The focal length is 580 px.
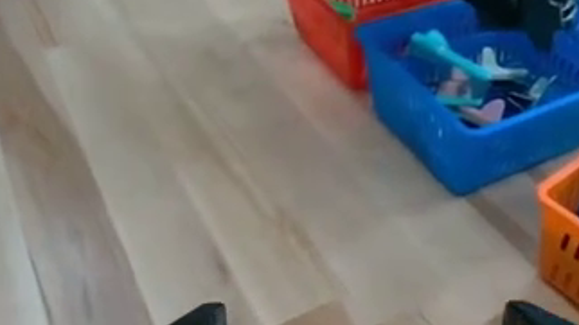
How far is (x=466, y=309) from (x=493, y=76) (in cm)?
15.4

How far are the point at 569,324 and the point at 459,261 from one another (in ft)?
0.67

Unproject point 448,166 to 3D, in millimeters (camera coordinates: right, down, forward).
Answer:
(87, 2, 316)

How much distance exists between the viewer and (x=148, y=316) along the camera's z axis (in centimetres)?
27.2

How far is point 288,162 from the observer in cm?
35.1

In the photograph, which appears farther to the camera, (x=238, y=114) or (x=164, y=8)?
(x=164, y=8)

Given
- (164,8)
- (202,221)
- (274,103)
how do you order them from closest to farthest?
(202,221), (274,103), (164,8)

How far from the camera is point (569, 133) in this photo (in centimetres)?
32.5

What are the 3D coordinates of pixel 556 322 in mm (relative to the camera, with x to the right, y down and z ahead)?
(44, 26, 91)

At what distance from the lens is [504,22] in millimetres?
339

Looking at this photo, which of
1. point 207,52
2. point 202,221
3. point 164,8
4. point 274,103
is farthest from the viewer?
point 164,8

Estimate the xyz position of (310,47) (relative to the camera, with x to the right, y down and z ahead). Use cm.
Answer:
(1.6, -8.4, 44.7)

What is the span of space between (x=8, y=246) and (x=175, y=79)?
0.17 metres

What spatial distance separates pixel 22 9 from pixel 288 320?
1.220ft

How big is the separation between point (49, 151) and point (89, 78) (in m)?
0.08

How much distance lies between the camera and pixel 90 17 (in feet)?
1.61

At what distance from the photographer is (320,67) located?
0.43 metres

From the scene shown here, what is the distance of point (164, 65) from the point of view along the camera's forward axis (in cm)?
43.4

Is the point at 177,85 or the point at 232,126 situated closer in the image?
the point at 232,126

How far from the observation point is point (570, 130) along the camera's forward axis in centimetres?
32.2

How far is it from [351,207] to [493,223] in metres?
0.08

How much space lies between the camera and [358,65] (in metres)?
0.39

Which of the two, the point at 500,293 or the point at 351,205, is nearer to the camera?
the point at 500,293
